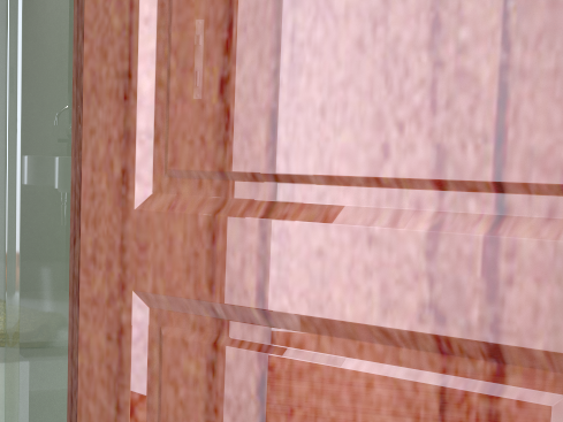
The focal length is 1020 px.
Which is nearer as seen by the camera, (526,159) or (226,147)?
(526,159)

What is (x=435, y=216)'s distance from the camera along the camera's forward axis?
0.90 metres

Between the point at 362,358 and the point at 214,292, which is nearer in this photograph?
the point at 362,358

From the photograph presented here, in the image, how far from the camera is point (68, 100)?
1660 mm

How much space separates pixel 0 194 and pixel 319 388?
1.21m

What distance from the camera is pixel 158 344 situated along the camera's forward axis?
1.10 meters

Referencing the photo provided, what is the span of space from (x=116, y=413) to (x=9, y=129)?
3.31ft

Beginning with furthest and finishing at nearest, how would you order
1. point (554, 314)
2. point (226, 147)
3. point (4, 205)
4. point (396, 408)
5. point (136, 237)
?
1. point (4, 205)
2. point (136, 237)
3. point (226, 147)
4. point (396, 408)
5. point (554, 314)

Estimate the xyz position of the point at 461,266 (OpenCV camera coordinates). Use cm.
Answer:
(15, 5, 89)

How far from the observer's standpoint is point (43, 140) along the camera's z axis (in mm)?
1786

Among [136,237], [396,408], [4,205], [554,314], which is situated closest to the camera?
[554,314]

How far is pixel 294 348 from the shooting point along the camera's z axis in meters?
0.99

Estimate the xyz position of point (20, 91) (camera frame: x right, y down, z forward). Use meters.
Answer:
(-0.49, -0.23, 1.92)

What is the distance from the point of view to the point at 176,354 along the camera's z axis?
42.4 inches

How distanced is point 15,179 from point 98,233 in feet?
2.87

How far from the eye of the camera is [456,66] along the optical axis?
89cm

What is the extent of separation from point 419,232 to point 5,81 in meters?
1.31

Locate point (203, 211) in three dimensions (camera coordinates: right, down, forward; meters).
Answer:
(-0.08, 0.00, 1.05)

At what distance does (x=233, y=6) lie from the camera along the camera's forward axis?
103 centimetres

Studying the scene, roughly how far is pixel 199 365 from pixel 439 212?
312 mm

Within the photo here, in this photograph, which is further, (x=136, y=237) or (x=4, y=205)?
(x=4, y=205)

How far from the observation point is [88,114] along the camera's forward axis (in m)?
1.14

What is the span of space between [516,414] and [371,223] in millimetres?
207
